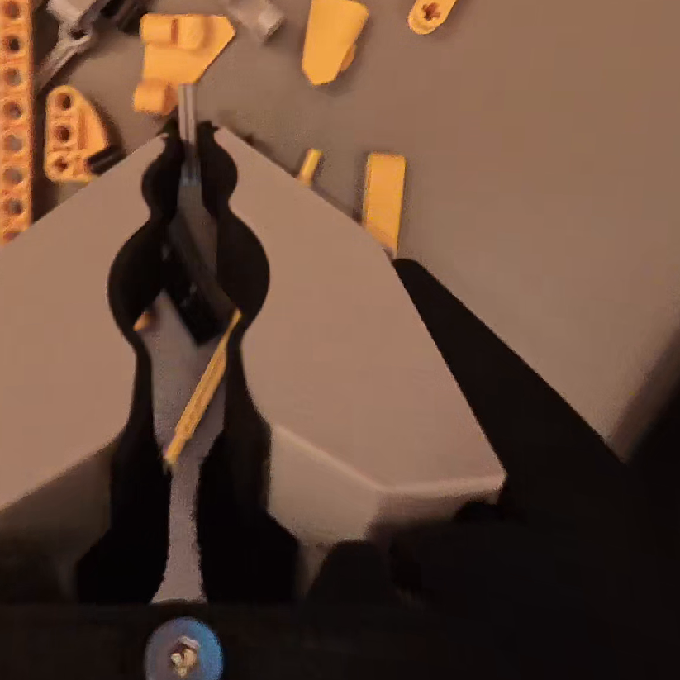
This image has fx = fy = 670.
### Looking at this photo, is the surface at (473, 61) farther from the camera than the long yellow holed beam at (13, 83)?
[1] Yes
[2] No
1

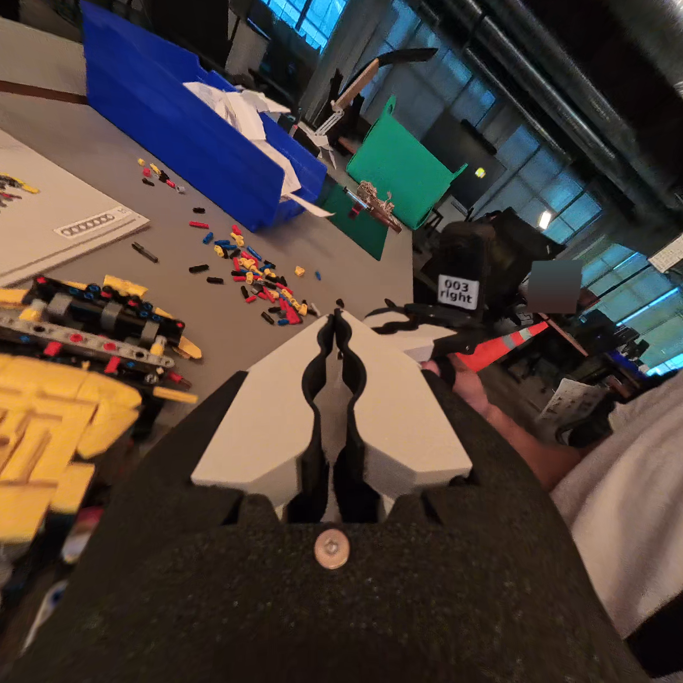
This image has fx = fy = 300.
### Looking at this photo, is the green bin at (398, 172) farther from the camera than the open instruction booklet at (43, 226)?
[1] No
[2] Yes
2

